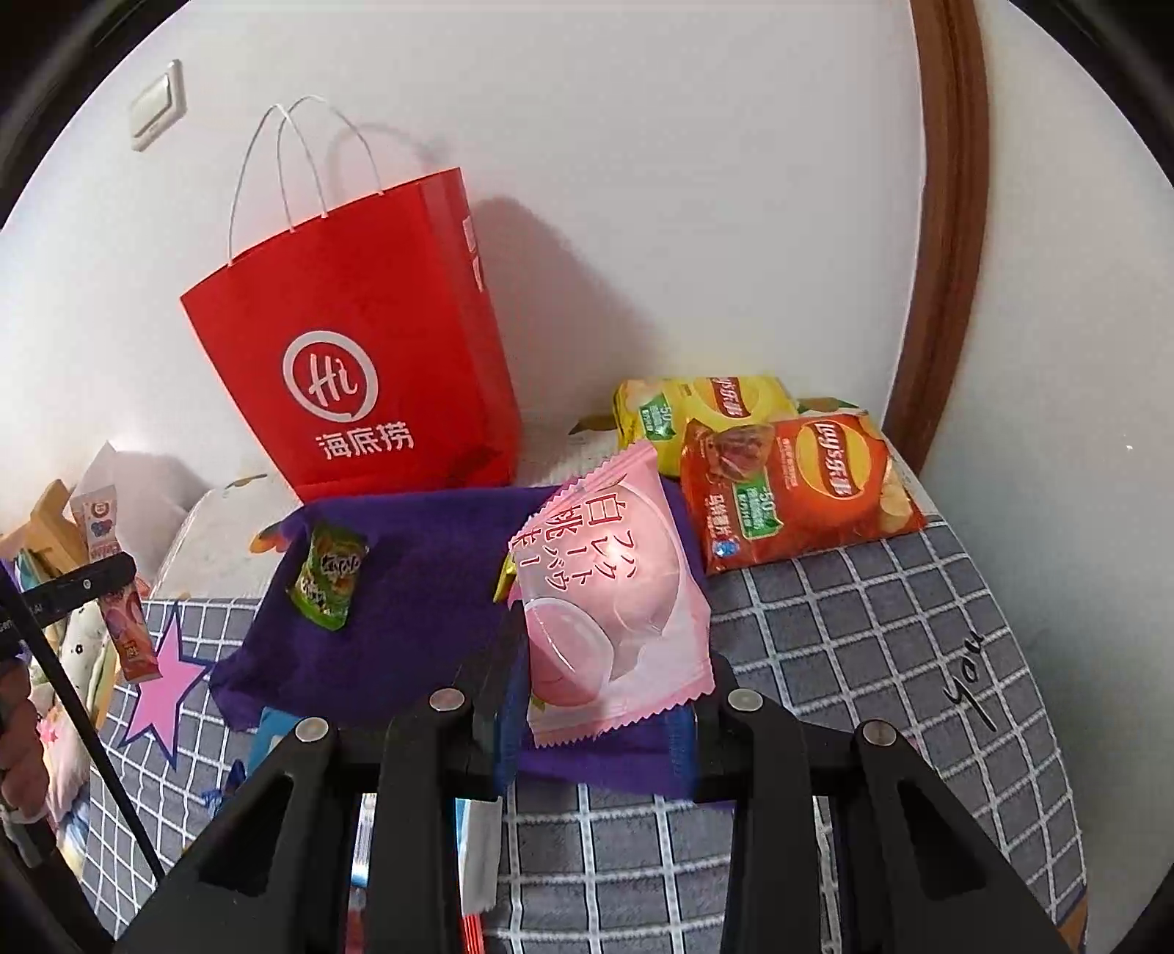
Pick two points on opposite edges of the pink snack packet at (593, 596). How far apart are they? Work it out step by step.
Actual size ≈ 3.7 cm
Edges: (526, 620), (687, 564)
Apparent size = √((687 - 526)² + (620 - 564)²) = 170 px
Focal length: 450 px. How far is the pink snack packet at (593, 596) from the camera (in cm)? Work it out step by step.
Distance = focal length × actual size / apparent size = 450 × 3.7 / 170 = 9.8 cm
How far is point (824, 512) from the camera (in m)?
0.299
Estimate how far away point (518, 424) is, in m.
0.449
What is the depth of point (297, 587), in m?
0.317
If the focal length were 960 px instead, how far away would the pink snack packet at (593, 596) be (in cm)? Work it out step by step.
Distance = focal length × actual size / apparent size = 960 × 3.7 / 170 = 20.9 cm
